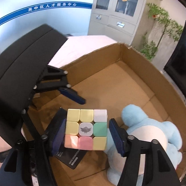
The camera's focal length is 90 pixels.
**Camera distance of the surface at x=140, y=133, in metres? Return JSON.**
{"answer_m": 0.131}

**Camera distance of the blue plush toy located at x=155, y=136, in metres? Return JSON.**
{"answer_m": 0.115}

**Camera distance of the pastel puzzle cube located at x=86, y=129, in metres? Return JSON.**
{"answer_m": 0.100}

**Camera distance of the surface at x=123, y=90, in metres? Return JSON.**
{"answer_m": 0.257}

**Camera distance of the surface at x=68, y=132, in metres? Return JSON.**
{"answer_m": 0.099}

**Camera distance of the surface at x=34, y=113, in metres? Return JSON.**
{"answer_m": 0.203}

